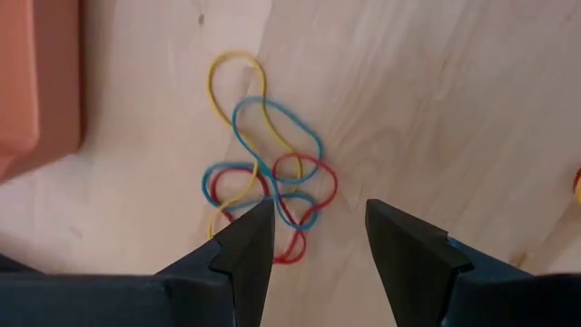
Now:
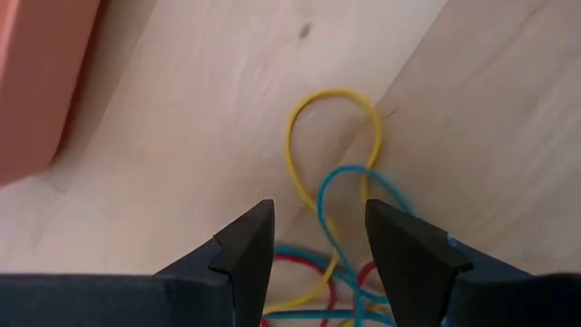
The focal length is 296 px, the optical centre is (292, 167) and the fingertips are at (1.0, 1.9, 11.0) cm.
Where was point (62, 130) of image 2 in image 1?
[79, 118]
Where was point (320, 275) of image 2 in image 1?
[251, 174]
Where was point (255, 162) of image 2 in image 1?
[197, 112]
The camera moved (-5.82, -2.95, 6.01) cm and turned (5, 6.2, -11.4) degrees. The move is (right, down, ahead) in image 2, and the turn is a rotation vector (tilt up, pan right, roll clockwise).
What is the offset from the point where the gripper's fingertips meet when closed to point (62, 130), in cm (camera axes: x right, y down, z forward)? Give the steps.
Same point in image 1: (79, 118)
Lens distortion: small
With the camera's turn undone = (79, 118) rotated by (-5, -6.2, 11.4) degrees = (44, 94)
Shift in y = 94 - 130 = -36 px
Pixels from centre = 94 - 167 = -73 px
Depth = (focal length * move down - pixels from centre * move ahead) / shift = (296 * (-2.95) - (-73) * 6.01) / (-36) = (-873.2 - (-438.73)) / (-36) = -434.47 / (-36) = 12.1 cm
Right of the camera ~ -9.6 cm
Down from the camera ~ -1.5 cm
Offset = (right, down, depth) - fingertips = (-9.6, -1.5, 12.1) - (1.0, 1.9, 11.0) = (-10.6, -3.4, 1.1) cm
Between the fingers? no
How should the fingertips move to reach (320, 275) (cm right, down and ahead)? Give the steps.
Same point in image 1: (251, 174)
Lens distortion: small
With the camera's turn undone = (251, 174) rotated by (-5, -6.2, 11.4) degrees = (214, 189)
Shift in x = 214 - 320 = -106 px
Pixels from centre = 214 - 292 = -78 px
Depth = (focal length * move right - pixels from centre * move ahead) / shift = (296 * (-5.82) - (-78) * 6.01) / (-106) = (-1722.72 - (-468.78)) / (-106) = -1253.94 / (-106) = 11.8 cm
Right of the camera = (x - centre x) * depth / focal length = (320 - 292) * 11.8 / 296 = 1.1 cm
Down from the camera = (y - centre y) * depth / focal length = (275 - 167) * 11.8 / 296 = 4.3 cm
Offset = (right, down, depth) - fingertips = (1.1, 4.3, 11.8) - (1.0, 1.9, 11.0) = (0.1, 2.4, 0.8) cm
Between the fingers? no
